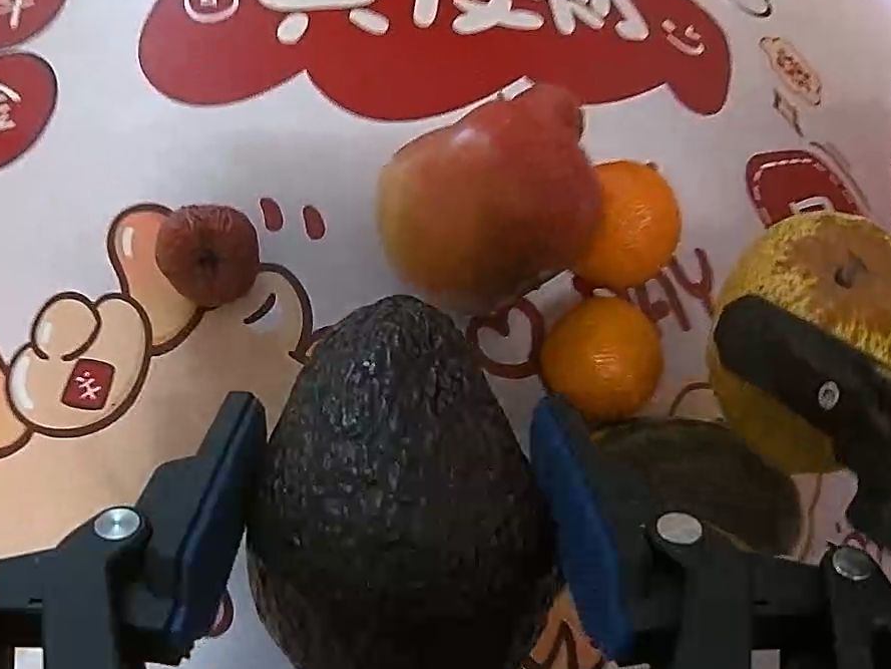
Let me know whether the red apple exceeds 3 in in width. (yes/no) no
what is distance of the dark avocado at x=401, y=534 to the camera 3.2 in
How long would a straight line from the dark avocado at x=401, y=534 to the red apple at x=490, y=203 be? 3.8 in
